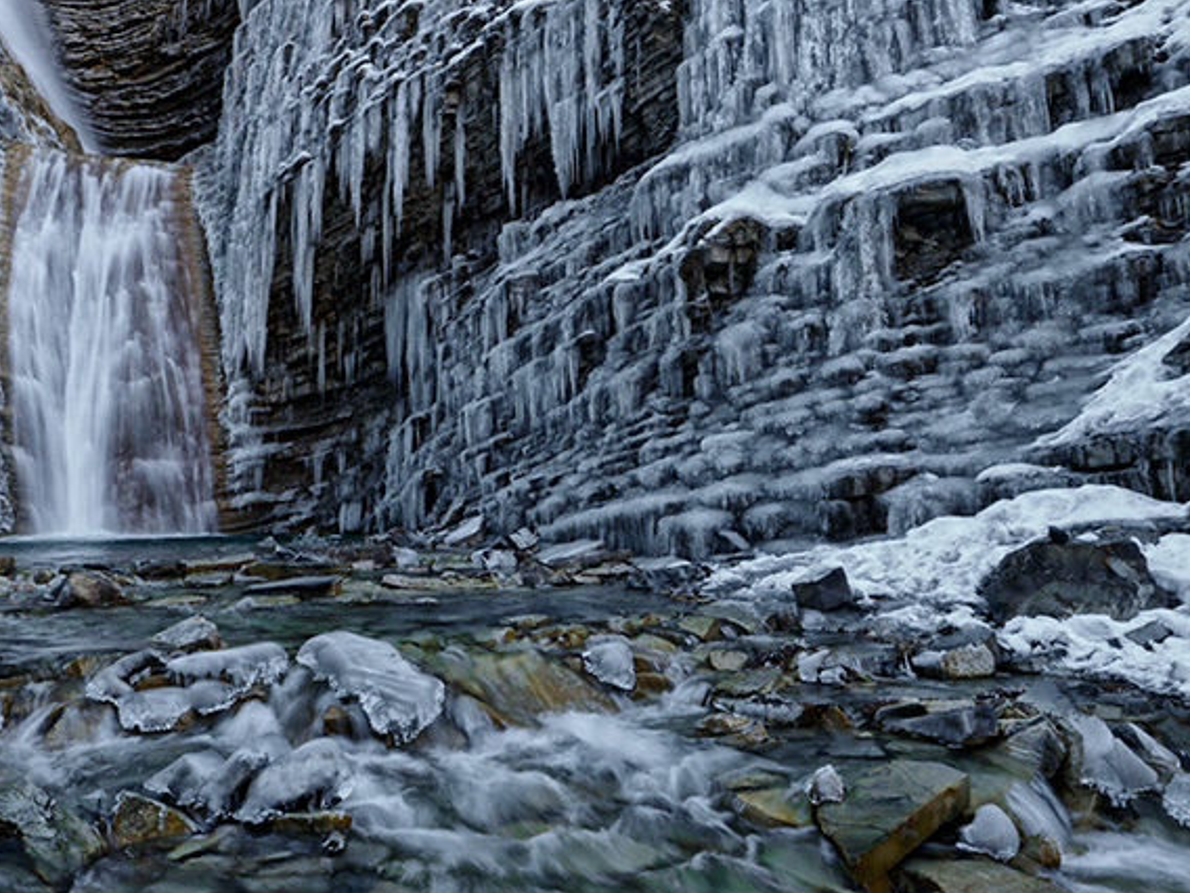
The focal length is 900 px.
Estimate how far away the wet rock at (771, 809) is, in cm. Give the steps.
Endpoints: (732, 807), (810, 805)
Actual size ≈ 30.0 cm
Size in the image = √((810 − 732)² + (807 − 805)²) = 78 px
Distance = focal length × actual size / size in the image = 900 × 30.0 / 78 = 346.2 cm
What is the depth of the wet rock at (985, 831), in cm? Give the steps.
Endpoints: (958, 831), (1019, 832)
Actual size ≈ 21.8 cm
Size in the image = √((1019 − 958)² + (832 − 831)²) = 61 px
Distance = focal length × actual size / size in the image = 900 × 21.8 / 61 = 321.6 cm
